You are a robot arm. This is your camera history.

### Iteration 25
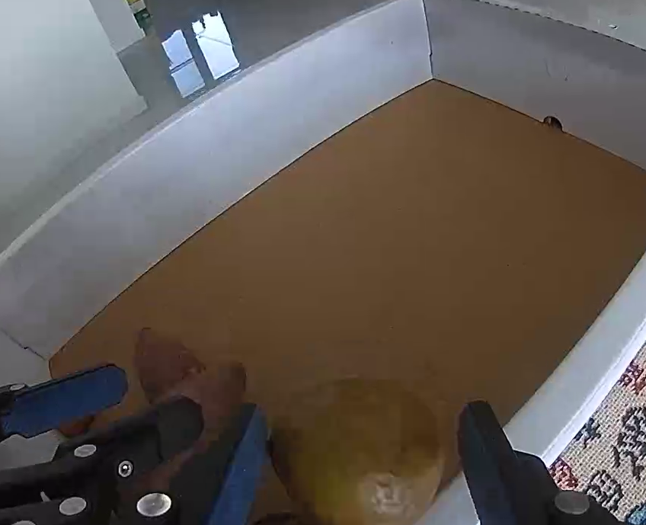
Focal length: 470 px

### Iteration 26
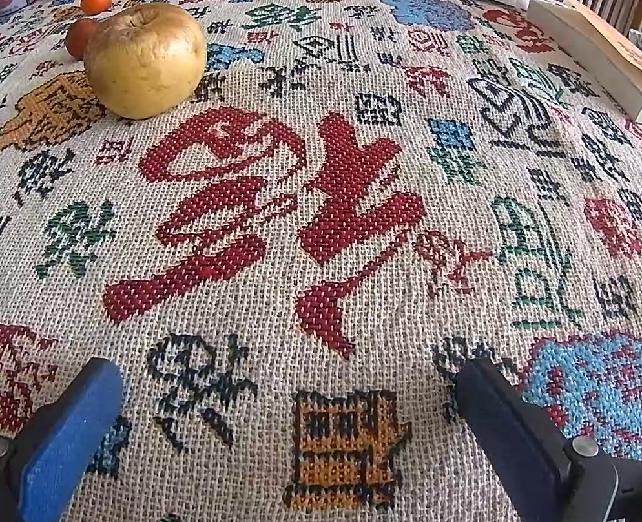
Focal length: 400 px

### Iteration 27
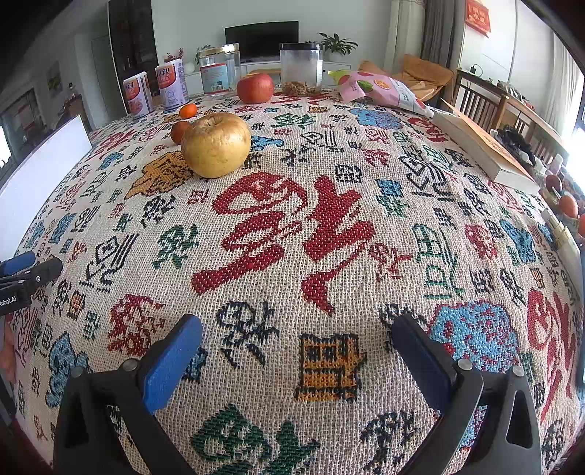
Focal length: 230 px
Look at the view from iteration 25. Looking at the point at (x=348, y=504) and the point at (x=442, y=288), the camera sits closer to the point at (x=348, y=504).
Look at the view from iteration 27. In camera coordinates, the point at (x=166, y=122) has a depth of 12.9in.
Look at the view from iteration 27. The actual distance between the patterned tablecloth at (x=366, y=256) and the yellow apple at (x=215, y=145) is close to 5.5in.
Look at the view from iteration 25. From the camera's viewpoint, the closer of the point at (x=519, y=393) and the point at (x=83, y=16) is the point at (x=519, y=393).
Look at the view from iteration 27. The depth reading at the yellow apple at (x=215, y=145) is 6.2in.
